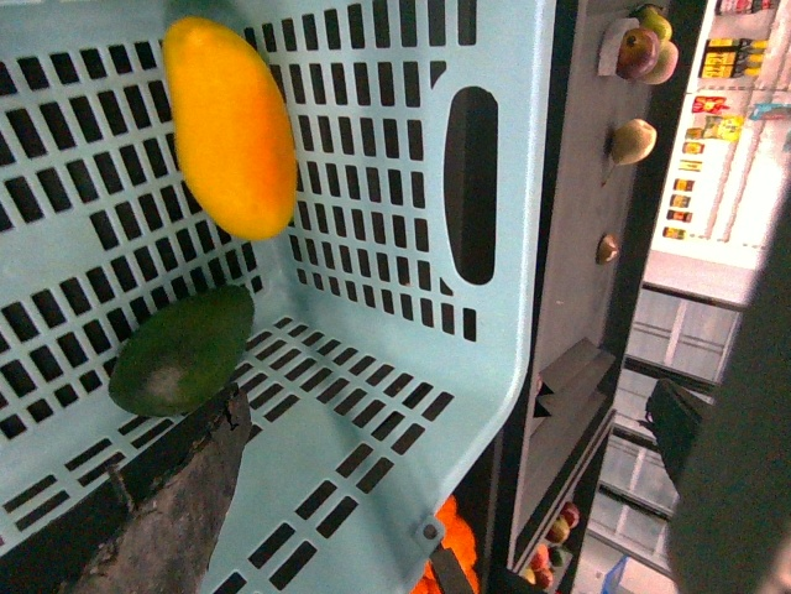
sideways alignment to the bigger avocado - 5.0 inches left.
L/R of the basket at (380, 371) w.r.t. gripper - Left.
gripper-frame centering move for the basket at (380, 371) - 0.7 inches left, 5.3 inches down.
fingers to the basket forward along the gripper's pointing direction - 7.3 inches.
